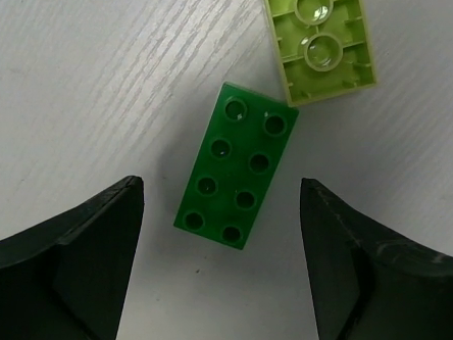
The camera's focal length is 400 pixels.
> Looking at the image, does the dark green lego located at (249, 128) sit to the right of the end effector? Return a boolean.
true
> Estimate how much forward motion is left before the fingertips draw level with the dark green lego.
roughly 2.1 cm
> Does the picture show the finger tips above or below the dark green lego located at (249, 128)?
below
